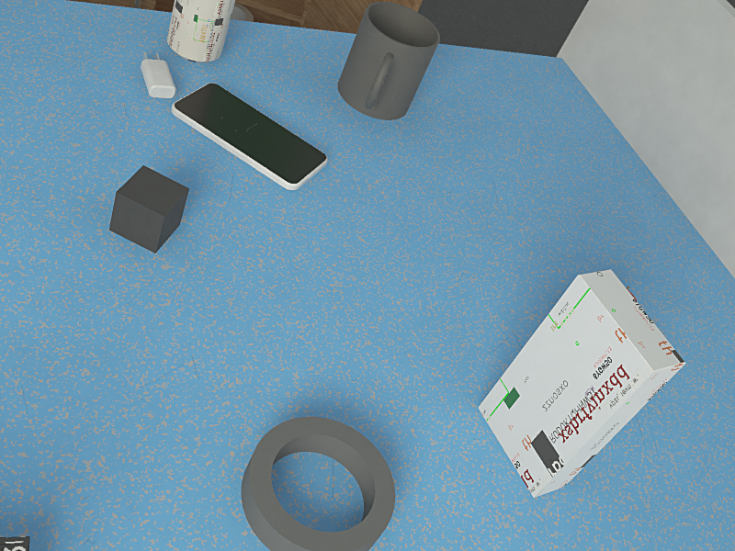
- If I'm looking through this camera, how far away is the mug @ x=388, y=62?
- 895 millimetres
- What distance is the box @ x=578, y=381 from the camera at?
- 617 millimetres
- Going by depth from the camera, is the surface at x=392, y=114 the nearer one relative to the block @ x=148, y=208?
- no
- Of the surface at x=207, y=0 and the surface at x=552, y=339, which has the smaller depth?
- the surface at x=552, y=339
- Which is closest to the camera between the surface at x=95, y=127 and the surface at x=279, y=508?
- the surface at x=279, y=508
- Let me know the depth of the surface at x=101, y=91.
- 834 millimetres
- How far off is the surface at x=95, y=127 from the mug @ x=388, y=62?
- 308 millimetres
